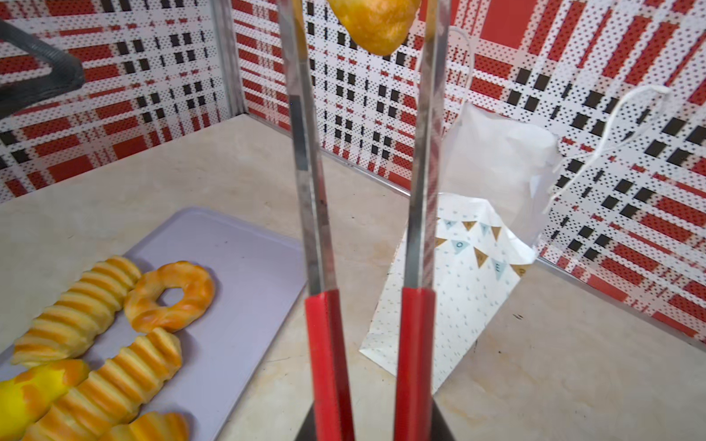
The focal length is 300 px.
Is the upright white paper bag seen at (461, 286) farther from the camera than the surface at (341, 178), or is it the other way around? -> The surface at (341, 178).
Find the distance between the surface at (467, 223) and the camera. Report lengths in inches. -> Maybe 9.1 in.
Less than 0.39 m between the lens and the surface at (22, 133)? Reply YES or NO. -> NO
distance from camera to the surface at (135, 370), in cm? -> It's 33.0 cm away.
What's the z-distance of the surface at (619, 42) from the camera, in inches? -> The surface at (619, 42) sits about 15.5 in away.
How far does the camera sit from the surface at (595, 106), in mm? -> 443 mm.
